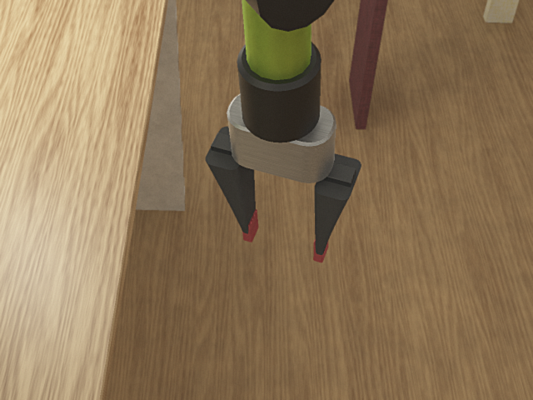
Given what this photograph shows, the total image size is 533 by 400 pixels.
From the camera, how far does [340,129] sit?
224.8 centimetres

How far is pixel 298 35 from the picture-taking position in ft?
1.462

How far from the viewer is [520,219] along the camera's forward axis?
2.020m

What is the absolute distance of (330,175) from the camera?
0.549 metres

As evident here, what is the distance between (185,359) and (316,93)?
127.6 cm

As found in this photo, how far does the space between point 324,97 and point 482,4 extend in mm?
829

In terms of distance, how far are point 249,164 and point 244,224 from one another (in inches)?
3.79

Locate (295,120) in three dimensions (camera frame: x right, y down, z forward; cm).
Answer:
(1.8, -5.0, 49.2)

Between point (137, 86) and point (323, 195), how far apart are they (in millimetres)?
799

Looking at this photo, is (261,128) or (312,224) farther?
(312,224)

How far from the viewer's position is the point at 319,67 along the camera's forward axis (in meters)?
0.478

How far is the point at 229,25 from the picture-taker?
2609 mm

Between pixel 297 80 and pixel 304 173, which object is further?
pixel 304 173

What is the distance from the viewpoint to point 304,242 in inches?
76.11

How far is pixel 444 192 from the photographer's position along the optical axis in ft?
6.821

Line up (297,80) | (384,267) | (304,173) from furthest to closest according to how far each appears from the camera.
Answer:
1. (384,267)
2. (304,173)
3. (297,80)

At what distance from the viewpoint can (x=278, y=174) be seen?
21.52 inches

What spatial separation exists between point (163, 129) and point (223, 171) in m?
1.257

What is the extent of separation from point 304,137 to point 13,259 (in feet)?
2.044

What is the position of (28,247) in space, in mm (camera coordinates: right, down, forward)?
(-315, 62, 1027)

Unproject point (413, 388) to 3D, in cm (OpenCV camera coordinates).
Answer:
(31.3, 40.2, 165.1)

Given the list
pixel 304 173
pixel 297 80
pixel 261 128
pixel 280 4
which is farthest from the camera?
pixel 304 173

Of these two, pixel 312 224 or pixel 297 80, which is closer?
pixel 297 80
